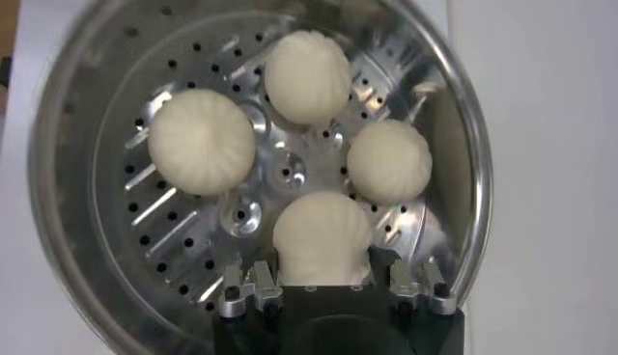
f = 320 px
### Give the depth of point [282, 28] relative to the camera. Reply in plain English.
283 mm or so.

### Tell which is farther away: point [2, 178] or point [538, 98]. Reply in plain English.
It would be point [538, 98].

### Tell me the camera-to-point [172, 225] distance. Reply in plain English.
I'd say 235 mm.

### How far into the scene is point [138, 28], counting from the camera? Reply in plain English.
About 216 mm from the camera.

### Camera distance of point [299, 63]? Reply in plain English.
217 mm or so.

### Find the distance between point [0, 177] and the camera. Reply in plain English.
That's 330 mm.

